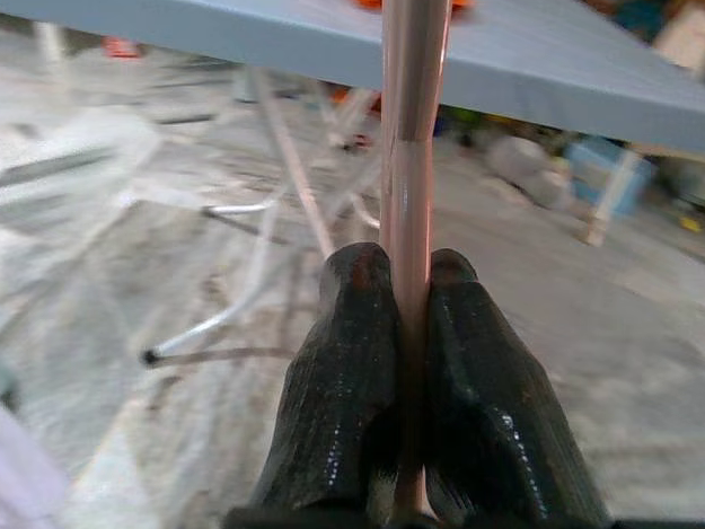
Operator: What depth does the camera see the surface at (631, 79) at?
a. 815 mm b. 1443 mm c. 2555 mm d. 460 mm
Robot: d
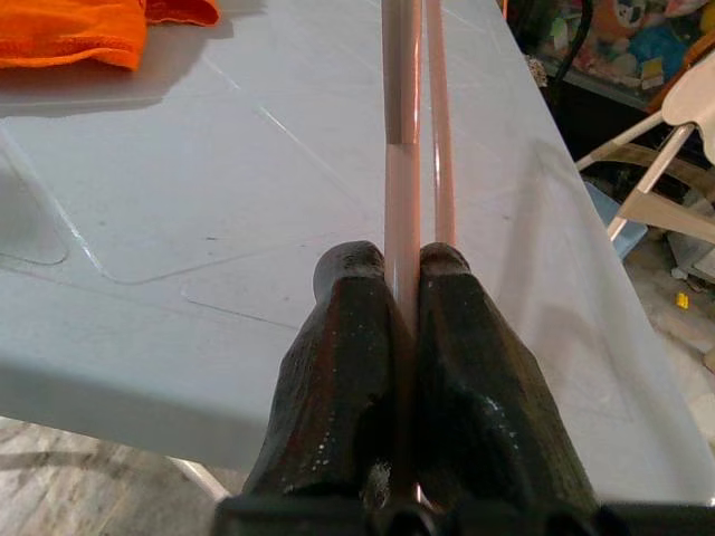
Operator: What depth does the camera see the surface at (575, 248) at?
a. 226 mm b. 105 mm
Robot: a
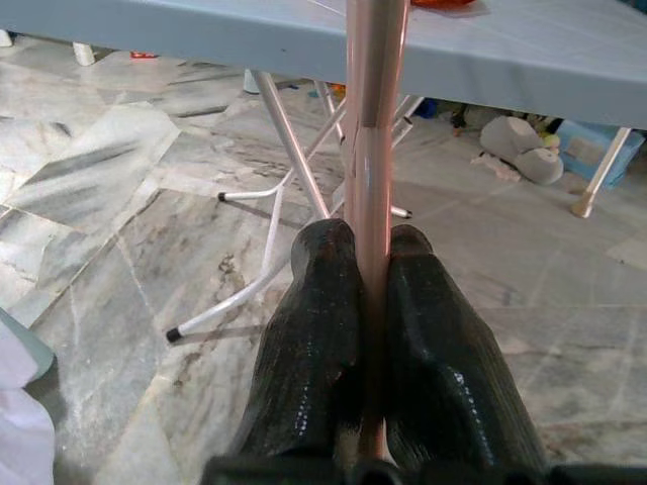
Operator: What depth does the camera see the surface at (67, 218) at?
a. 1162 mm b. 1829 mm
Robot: a
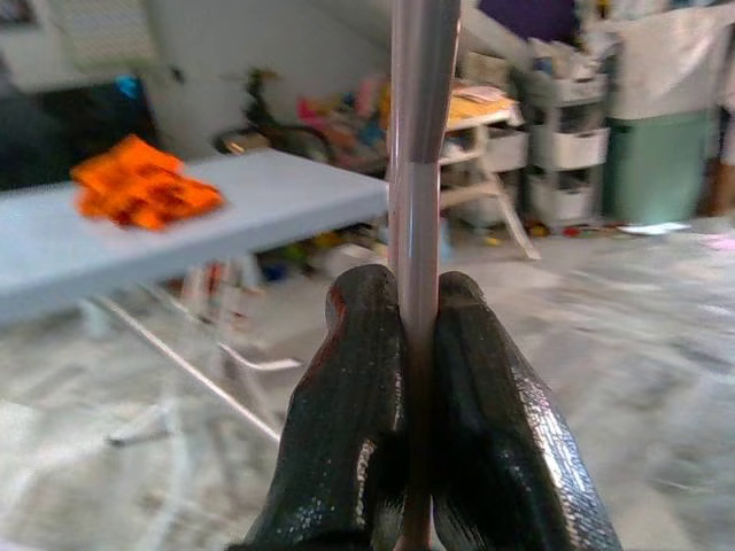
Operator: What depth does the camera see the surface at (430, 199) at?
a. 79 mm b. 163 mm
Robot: a
